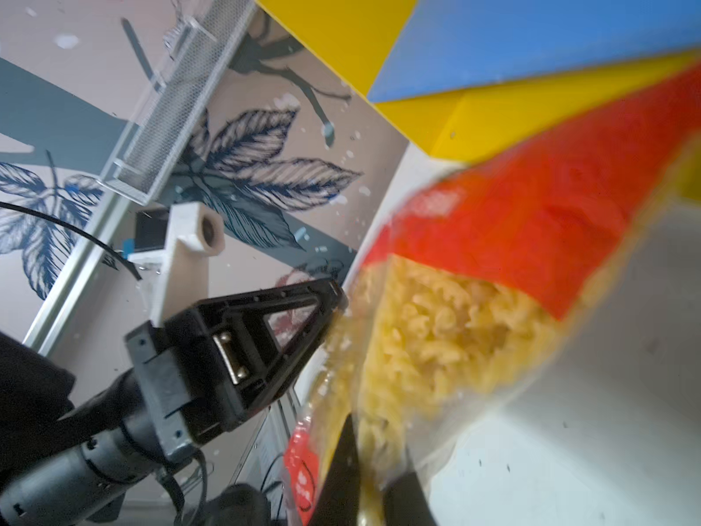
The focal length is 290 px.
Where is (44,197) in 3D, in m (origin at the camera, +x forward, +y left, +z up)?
(0.443, 0.423, 0.085)

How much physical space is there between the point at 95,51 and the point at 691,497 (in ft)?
2.360

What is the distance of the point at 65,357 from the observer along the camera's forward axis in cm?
48.6

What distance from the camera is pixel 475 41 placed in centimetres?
22.5

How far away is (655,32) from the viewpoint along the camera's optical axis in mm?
110

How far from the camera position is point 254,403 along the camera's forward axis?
16.2cm

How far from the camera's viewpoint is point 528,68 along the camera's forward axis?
0.561 ft

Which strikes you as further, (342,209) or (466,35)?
(342,209)

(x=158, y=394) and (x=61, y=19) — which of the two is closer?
(x=158, y=394)

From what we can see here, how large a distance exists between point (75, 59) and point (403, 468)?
23.87 inches

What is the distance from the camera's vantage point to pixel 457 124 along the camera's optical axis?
435mm

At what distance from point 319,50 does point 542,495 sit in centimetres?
47.4

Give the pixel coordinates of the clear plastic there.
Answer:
[371, 478]

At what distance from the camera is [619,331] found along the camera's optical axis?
194 millimetres

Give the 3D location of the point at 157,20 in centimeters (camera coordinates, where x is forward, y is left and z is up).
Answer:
(44.8, 27.9, 33.2)

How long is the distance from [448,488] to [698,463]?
0.169 meters

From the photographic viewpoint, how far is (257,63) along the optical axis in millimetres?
504

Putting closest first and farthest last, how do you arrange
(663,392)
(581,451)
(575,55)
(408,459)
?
(408,459), (575,55), (663,392), (581,451)
